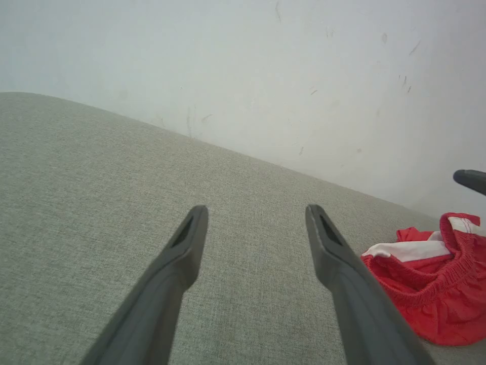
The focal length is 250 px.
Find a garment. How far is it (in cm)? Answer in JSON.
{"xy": [459, 289], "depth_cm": 21.9}
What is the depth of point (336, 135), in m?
0.554
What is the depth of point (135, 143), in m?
0.335
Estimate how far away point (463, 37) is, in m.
0.444
